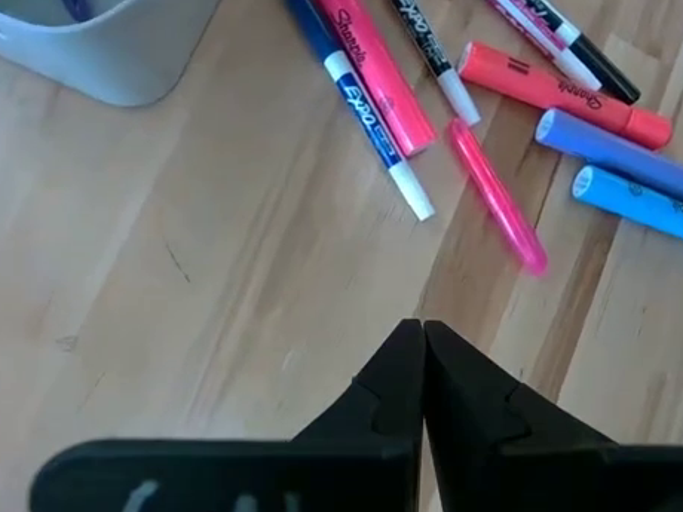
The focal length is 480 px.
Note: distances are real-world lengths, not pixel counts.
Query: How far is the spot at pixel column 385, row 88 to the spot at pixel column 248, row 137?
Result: 2.7 in
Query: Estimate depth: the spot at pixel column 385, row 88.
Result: 8.9 in
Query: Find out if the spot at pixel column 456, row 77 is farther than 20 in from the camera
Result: no
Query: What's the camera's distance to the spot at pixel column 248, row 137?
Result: 9.1 in
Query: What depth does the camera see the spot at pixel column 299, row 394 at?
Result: 8.8 in
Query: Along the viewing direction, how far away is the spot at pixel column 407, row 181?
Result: 9.0 in
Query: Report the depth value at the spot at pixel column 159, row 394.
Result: 8.6 in
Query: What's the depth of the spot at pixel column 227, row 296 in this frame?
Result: 8.8 in
